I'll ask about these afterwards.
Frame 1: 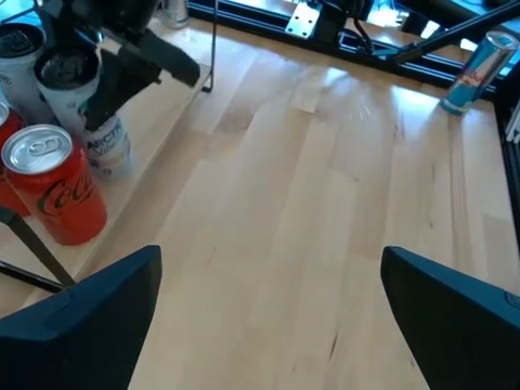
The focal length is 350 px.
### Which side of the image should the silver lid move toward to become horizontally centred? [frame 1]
right

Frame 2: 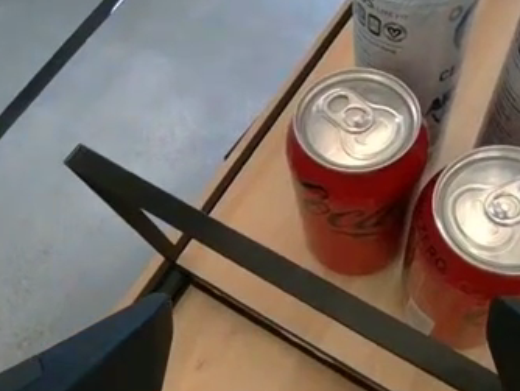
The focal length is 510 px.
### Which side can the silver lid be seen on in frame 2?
right

